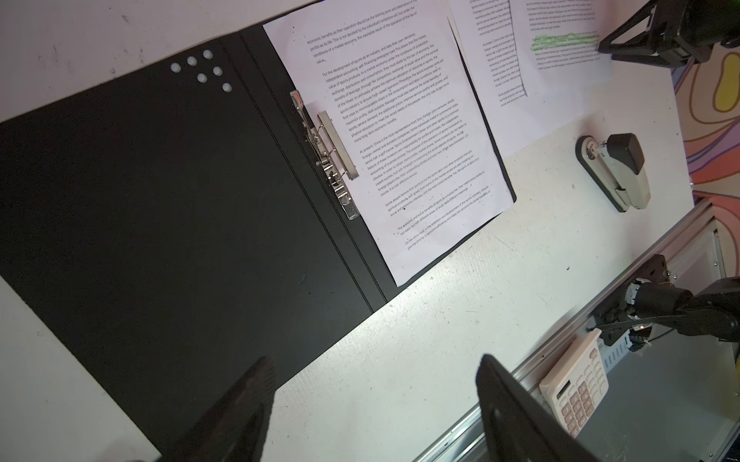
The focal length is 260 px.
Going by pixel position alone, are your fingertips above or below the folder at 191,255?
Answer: below
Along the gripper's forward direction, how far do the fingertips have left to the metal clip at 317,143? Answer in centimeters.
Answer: 22.1 centimeters
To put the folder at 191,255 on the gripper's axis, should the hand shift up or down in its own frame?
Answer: down
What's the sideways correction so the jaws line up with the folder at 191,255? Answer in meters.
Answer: left by 0.167 meters
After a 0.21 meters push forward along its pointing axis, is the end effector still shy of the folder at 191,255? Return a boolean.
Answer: false
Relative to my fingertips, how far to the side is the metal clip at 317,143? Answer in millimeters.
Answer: left by 53 millimeters
